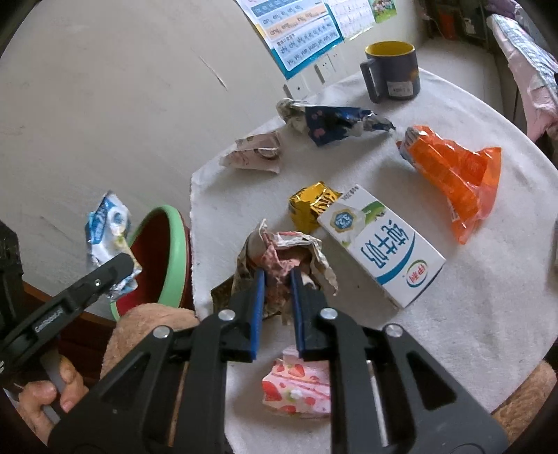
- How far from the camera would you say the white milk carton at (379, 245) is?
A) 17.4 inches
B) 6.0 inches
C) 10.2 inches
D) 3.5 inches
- B) 6.0 inches
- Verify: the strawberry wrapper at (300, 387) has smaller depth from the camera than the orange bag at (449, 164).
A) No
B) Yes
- B) Yes
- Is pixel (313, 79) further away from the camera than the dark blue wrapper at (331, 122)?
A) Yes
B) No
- A) Yes
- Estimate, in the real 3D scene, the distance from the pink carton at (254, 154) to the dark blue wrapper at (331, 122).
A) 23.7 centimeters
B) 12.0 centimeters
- B) 12.0 centimeters
